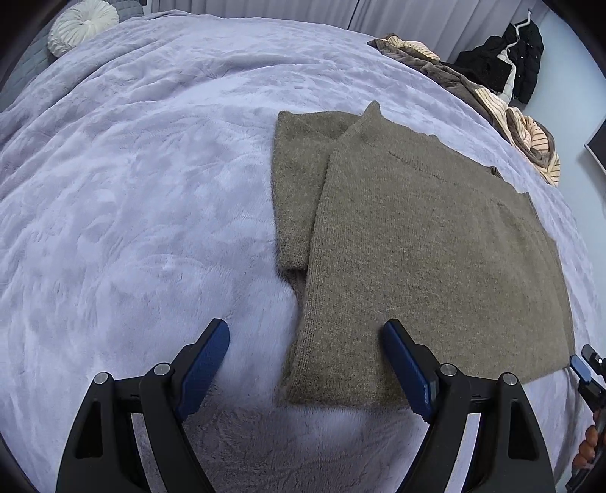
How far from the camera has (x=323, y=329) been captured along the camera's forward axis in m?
0.113

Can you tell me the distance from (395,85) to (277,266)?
399 mm

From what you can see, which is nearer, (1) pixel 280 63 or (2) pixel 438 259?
(2) pixel 438 259

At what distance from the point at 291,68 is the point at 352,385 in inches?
14.97

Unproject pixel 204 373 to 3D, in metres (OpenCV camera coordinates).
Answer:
(-0.041, 0.046, 0.080)

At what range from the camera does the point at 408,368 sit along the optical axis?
81 mm

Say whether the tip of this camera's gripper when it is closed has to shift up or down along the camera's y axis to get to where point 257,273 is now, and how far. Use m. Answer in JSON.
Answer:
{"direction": "up", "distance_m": 0.026}

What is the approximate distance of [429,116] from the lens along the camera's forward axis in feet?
0.966

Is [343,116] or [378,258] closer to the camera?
[378,258]

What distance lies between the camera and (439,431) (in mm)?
44

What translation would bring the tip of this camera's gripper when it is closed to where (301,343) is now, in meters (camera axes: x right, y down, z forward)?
(-0.002, 0.006, -0.023)

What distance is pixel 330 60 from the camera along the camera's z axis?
357 mm

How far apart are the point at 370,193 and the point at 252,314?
0.393 ft

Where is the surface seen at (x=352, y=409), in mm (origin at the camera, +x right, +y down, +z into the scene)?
(25, 78, 102)

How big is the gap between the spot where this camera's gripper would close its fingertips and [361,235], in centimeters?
6.3

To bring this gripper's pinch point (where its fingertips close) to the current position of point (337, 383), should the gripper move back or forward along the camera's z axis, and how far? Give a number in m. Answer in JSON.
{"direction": "back", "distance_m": 0.028}

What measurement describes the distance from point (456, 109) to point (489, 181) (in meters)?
0.294

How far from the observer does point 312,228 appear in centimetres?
14.3

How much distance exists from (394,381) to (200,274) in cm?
12.2

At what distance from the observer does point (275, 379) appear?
10.6cm

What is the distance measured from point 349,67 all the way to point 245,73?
17.3cm

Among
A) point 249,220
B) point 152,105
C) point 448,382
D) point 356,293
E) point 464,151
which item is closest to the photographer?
point 448,382

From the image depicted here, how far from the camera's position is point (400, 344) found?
0.305ft

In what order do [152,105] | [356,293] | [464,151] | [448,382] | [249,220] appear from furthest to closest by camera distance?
[464,151], [152,105], [249,220], [356,293], [448,382]

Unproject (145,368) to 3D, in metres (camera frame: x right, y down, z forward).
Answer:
(-0.082, 0.056, 0.090)

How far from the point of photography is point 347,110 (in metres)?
0.233

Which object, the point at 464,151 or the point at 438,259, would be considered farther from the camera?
the point at 464,151
